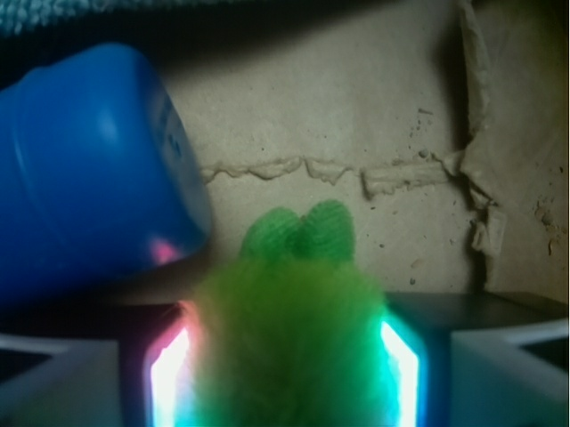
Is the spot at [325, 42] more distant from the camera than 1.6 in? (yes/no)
Yes.
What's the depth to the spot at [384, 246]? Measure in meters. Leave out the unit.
0.072
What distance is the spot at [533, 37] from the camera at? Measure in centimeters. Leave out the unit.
7.6
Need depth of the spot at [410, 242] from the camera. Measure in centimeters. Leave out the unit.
7.2
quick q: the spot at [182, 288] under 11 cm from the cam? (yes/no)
Yes.
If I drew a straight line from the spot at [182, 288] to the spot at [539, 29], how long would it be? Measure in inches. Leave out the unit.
5.0
